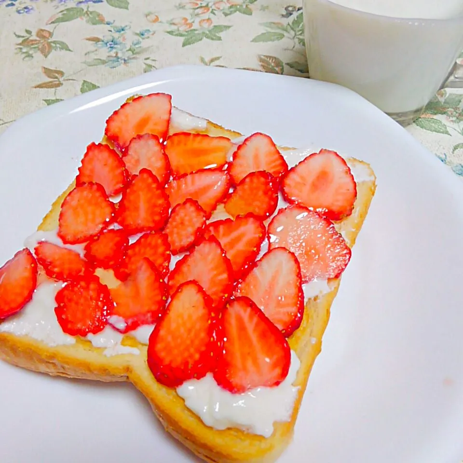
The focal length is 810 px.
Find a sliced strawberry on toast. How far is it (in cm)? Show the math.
Position in the image: (184, 338)
Edges: (171, 386), (200, 286)
Apparent size = sqrt((200 - 171)^2 + (386 - 286)^2) = 104 px
Real size: about 3.3 cm
Depth = focal length * real size / apparent size = 810 * 3.3 / 104 = 25.7 cm
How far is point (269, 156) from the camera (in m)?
0.312
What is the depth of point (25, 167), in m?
0.331
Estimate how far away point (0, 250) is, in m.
0.304
